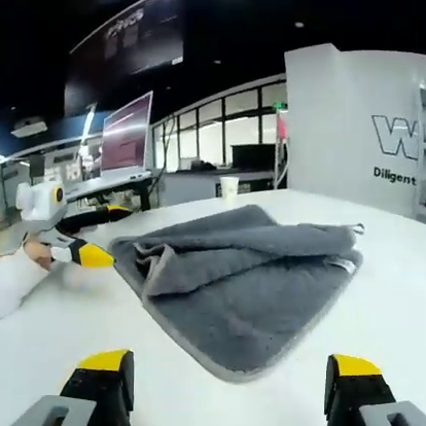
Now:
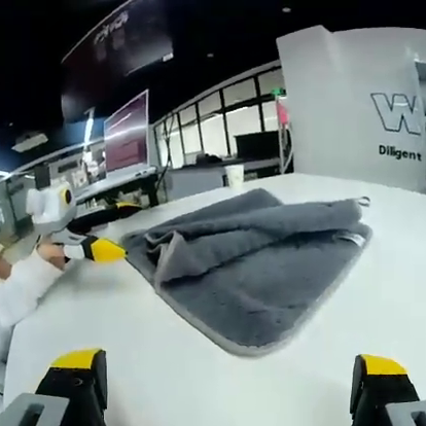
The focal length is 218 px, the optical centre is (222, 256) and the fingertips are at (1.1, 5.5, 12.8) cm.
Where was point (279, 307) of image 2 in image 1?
[267, 332]
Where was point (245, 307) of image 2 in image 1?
[233, 330]
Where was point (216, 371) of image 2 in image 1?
[202, 394]
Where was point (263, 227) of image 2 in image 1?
[256, 248]
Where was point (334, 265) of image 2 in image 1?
[324, 292]
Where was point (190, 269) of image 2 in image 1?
[180, 286]
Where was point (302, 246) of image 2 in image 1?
[292, 268]
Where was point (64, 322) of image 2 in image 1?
[48, 326]
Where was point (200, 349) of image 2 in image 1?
[186, 370]
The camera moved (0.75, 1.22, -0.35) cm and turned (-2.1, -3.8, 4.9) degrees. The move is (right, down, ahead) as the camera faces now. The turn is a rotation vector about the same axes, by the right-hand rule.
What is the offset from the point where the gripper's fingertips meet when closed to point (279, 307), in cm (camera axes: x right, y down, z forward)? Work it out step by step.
Match in image 1: (267, 332)
Lens distortion: too large to triangulate
Depth by eye ≈ 19.6 cm
Right of the camera ≈ 5.3 cm
Down from the camera ≈ 4.7 cm
Offset = (right, down, depth) - fingertips = (5.3, 4.7, 19.6) - (1.1, 5.5, 12.8) = (4.2, -0.8, 6.8) cm
Between the fingers? no
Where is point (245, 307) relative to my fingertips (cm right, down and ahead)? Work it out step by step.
Match in image 1: (233, 330)
Lens distortion: too large to triangulate
Depth by eye ≈ 20.3 cm
Right of the camera = (x - centre x) · depth / focal length = (245 - 222) · 20.3 / 218 = 2.1 cm
Down from the camera = (y - centre y) · depth / focal length = (307 - 256) · 20.3 / 218 = 4.7 cm
Offset = (right, down, depth) - fingertips = (2.1, 4.7, 20.3) - (1.1, 5.5, 12.8) = (1.0, -0.8, 7.5) cm
Between the fingers? no
